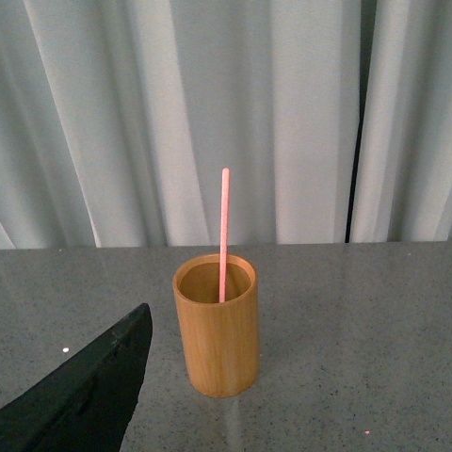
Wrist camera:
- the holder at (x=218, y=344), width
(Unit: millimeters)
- Around 75 millimeters.
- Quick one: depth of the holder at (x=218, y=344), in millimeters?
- Around 352 millimeters.
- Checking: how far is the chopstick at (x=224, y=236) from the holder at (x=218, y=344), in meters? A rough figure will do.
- Around 0.11 meters.
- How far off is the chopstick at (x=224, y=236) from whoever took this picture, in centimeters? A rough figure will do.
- Around 39 centimeters.
